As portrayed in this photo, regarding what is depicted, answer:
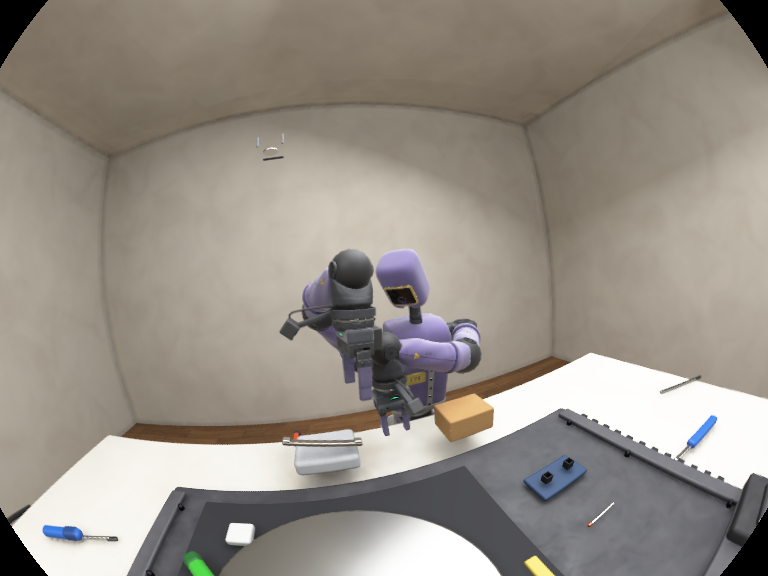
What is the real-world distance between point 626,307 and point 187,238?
357.9cm

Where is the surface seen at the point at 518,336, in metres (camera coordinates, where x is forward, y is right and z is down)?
(2.360, 1.319, 0.476)

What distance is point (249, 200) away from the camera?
5.829ft

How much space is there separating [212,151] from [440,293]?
7.385ft

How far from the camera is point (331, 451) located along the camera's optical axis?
412 mm

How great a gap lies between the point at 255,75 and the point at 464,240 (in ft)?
6.90

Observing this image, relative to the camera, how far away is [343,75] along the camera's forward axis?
59.16 inches

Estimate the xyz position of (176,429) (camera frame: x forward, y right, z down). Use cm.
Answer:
(159.7, -181.3, 123.6)

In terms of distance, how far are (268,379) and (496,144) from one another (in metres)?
2.98

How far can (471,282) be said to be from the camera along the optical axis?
2.21 meters

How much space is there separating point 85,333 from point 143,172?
1.47 m

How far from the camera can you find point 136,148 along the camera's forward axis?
1.46m

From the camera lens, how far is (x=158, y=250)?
1.61 meters

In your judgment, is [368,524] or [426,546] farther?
[368,524]

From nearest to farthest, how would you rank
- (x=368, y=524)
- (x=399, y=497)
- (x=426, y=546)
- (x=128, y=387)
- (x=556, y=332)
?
(x=426, y=546), (x=368, y=524), (x=399, y=497), (x=128, y=387), (x=556, y=332)

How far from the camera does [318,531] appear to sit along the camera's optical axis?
9.69 inches

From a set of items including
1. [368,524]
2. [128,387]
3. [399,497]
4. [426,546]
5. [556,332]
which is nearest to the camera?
[426,546]

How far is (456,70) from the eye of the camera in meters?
1.50

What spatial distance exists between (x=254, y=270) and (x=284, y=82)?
143.8 centimetres

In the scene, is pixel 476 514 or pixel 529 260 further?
pixel 529 260

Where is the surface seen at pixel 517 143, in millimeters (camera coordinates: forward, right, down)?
(2301, 1419, -1536)

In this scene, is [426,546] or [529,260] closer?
[426,546]

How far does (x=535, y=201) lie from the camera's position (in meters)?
2.36
